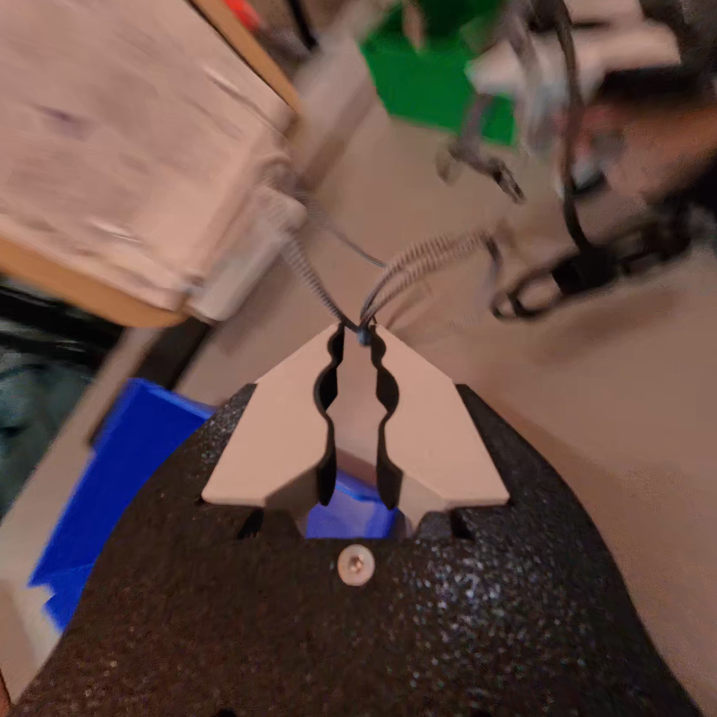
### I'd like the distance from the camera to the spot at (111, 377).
about 49.5cm

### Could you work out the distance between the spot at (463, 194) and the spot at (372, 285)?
about 15.8cm

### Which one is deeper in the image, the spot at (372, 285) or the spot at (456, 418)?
the spot at (372, 285)

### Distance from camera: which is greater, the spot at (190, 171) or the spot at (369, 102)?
the spot at (369, 102)

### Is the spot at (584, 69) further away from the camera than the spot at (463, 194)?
nope

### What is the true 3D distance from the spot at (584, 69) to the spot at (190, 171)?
about 34.4cm

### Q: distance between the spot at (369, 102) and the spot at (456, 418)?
about 59.4cm

